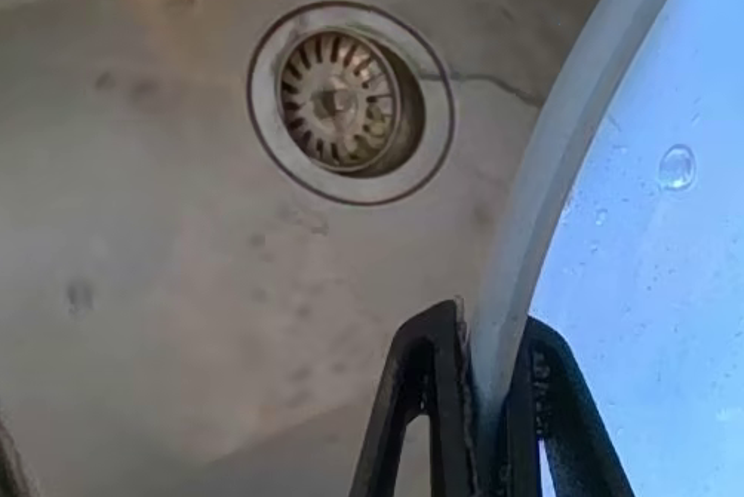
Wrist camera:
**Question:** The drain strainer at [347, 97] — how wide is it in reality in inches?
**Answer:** About 4.6 in.

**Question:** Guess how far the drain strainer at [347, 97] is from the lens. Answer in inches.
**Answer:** The camera is 21.3 in from the drain strainer at [347, 97].

